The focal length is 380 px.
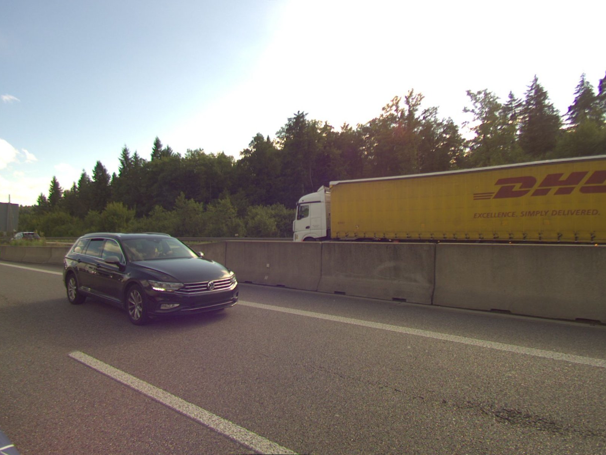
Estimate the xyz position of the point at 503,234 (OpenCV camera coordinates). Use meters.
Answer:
(8.36, 0.29, 16.48)

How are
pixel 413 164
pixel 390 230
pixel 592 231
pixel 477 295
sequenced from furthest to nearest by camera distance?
pixel 413 164 > pixel 390 230 > pixel 592 231 > pixel 477 295

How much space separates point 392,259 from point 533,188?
35.6 ft

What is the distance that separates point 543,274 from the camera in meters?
6.63

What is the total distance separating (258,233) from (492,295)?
34136 mm

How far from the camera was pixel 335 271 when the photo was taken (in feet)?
29.5

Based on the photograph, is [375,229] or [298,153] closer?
[375,229]

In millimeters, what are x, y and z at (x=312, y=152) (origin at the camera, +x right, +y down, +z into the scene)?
(1911, -15489, 80189)

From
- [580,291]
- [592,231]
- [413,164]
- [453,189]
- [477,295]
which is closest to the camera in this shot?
[580,291]

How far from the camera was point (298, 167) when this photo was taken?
76.6 metres

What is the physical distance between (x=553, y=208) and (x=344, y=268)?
36.7ft

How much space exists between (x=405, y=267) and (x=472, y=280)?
4.17 ft

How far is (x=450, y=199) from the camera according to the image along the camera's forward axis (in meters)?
17.8

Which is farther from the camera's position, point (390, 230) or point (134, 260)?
point (390, 230)

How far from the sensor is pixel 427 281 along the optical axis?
7699 mm

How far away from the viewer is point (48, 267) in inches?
658

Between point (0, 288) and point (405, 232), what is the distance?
16156 mm

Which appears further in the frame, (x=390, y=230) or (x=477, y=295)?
(x=390, y=230)

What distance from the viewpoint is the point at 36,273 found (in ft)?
47.5

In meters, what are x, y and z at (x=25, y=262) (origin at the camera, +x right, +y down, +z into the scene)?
(-15.22, 1.86, 19.68)

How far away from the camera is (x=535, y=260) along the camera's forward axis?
6677mm

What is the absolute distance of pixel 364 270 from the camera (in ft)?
28.0

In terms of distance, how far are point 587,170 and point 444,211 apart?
17.2ft
